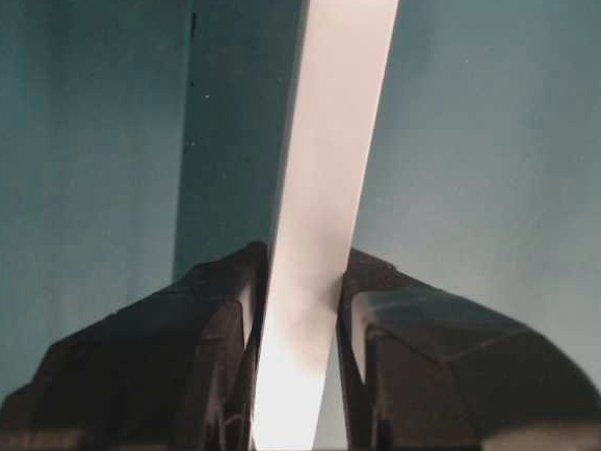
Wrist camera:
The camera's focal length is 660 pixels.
How far apart, point to point, are the spot at pixel [599, 199] and the spot at pixel [271, 375] (millimeters)?
=> 118 mm
How far apart, point to point, are the spot at pixel [344, 122] and the spot at pixel [487, 46] (millimeters)?
=> 80 mm
How far apart, point to point, are the spot at pixel [394, 75] and the spot at pixel [498, 203] (millimeters)?
=> 51 mm
Work out how far the spot at pixel [230, 22] is from the camera's viewpoint. (in millimeters)
=> 169 mm
Is the separation between the spot at pixel [344, 122] and the camera under 290 mm?
=> yes
In this image, is the spot at pixel [394, 75] over 100 mm away from the camera?
=> yes
How far away does the spot at pixel [599, 199] sit from the point where this was shot (millimeters)?
=> 196 mm
